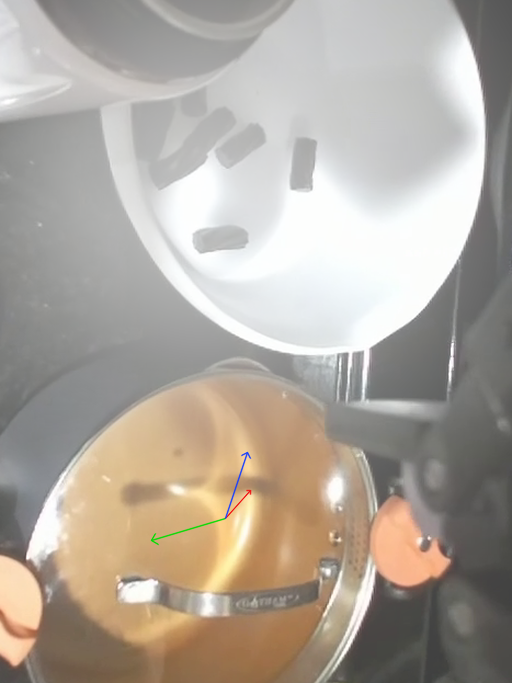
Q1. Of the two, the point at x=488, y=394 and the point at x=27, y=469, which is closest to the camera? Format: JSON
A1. {"result": "point at x=488, y=394"}

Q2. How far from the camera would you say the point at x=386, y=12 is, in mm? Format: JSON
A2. {"result_mm": 574}

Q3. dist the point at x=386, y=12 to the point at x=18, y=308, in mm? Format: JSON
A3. {"result_mm": 331}

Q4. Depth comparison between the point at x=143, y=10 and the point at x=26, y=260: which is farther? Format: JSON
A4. {"result": "point at x=26, y=260"}

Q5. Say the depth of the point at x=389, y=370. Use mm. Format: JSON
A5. {"result_mm": 664}

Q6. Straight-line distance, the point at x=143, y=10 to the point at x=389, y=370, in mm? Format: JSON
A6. {"result_mm": 540}

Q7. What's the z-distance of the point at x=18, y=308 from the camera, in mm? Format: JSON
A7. {"result_mm": 525}

